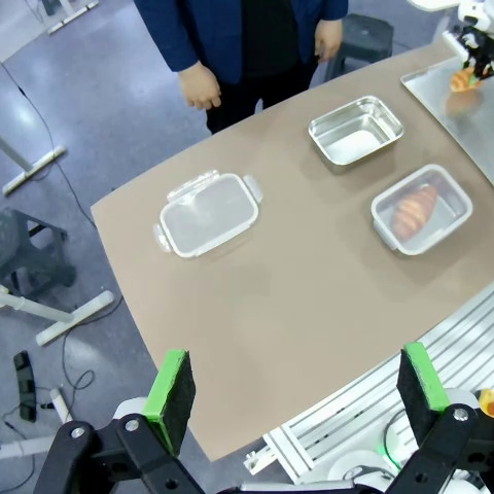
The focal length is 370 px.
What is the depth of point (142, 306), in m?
0.684
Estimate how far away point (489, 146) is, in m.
0.797
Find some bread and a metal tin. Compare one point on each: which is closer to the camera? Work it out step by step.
Bread: at (414, 210), depth: about 70.0 cm
Metal tin: at (361, 128), depth: about 81.3 cm
Comparison: 70.0 < 81.3
Answer: bread
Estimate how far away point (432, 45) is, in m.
0.908
